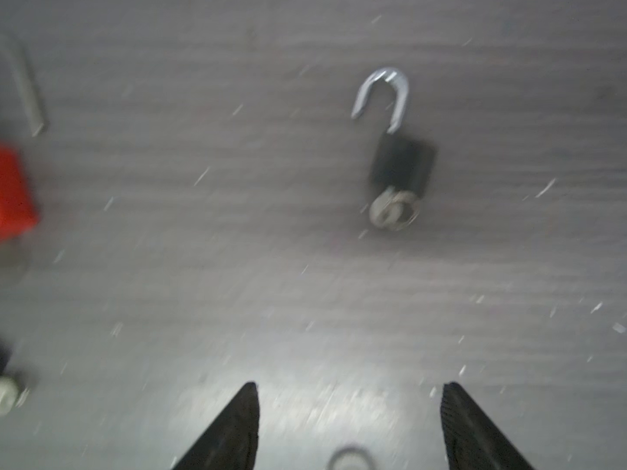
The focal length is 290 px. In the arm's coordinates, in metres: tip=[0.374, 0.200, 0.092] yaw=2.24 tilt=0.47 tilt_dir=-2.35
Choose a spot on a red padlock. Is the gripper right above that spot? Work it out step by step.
Red padlock: at (5, 199)
Going straight down, the gripper lands at: (358, 319)
Error right in the picture: about -0.194 m
Error up in the picture: about 0.067 m
Picture right, in the arm's axes = (cos(yaw), sin(yaw)) = (cos(2.24), sin(2.24)) = (-0.620, 0.784)
Picture up, in the arm's axes = (-sin(yaw), cos(yaw)) = (-0.784, -0.620)
Move = error right * picture right + error up * picture up = -0.194 * (-0.620, 0.784) + 0.067 * (-0.784, -0.620) = (0.068, -0.194) m
Target = tip + move = (0.374, 0.200) + (0.068, -0.194) = (0.442, 0.006) m
Distance to move = sqrt(0.068^2 + (-0.194)^2) = 0.206 m
Lined up (within 0.02 m)? 0.206 >= 0.02, so no
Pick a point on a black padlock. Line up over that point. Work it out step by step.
Black padlock: at (404, 157)
Going straight down, the gripper lands at: (358, 319)
Error right in the picture: about 0.025 m
Error up in the picture: about 0.087 m
Picture right, in the arm's axes = (cos(yaw), sin(yaw)) = (cos(2.24), sin(2.24)) = (-0.620, 0.784)
Picture up, in the arm's axes = (-sin(yaw), cos(yaw)) = (-0.784, -0.620)
Move = error right * picture right + error up * picture up = 0.025 * (-0.620, 0.784) + 0.087 * (-0.784, -0.620) = (-0.084, -0.034) m
Target = tip + move = (0.374, 0.200) + (-0.084, -0.034) = (0.290, 0.166) m
Distance to move = sqrt((-0.084)^2 + (-0.034)^2) = 0.091 m
Lined up before the move (within 0.02 m)? 0.091 >= 0.02, so no
